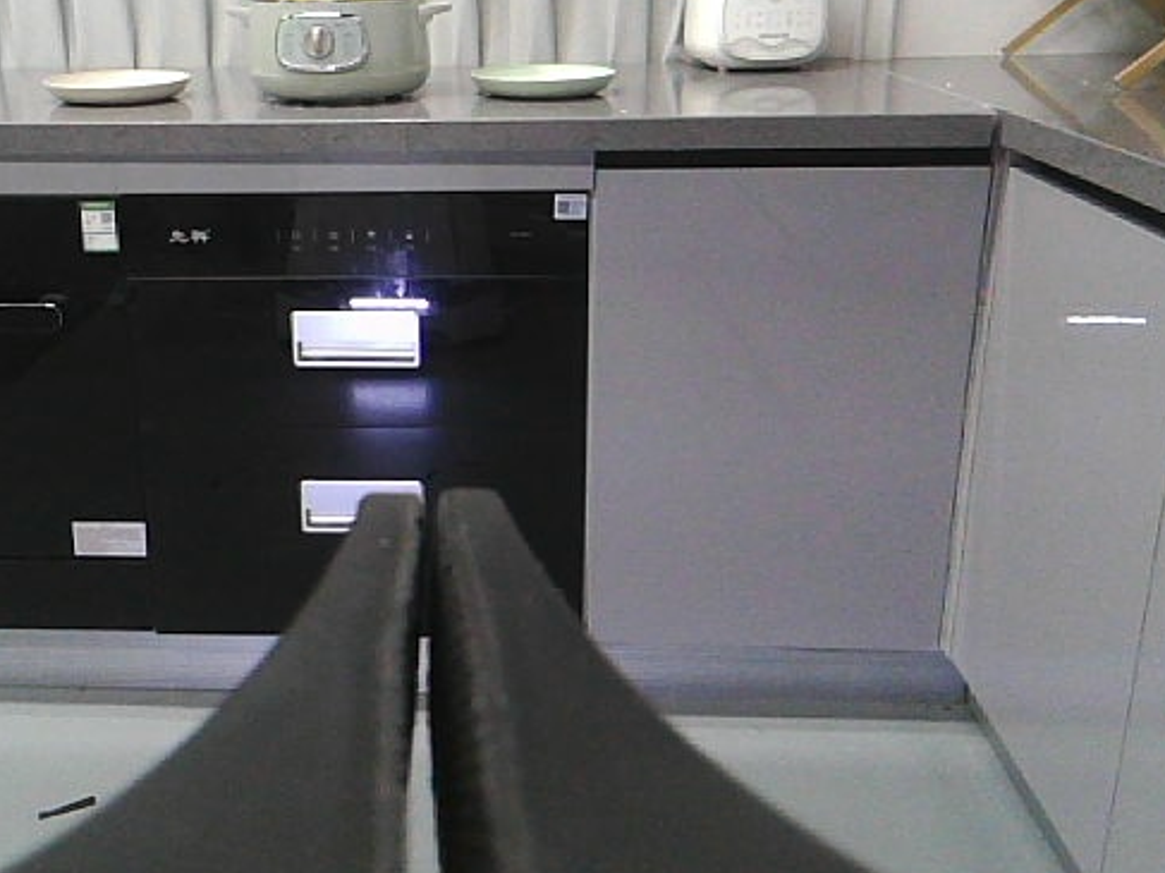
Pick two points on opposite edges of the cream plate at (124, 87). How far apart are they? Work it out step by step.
True span: about 18.4 cm
Opposite edges: (46, 87), (183, 87)
Span in the image = 183 - 46 = 137 px
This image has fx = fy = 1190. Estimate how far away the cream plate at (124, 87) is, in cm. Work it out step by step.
Distance = focal length * true span / span in the image = 1190 * 18.4 / 137 = 159.8 cm
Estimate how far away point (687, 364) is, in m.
1.476
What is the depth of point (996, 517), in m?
1.391
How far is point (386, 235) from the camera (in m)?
1.483
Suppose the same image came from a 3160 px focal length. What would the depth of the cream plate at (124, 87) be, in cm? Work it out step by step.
Distance = focal length * true span / span in the image = 3160 * 18.4 / 137 = 424.4 cm
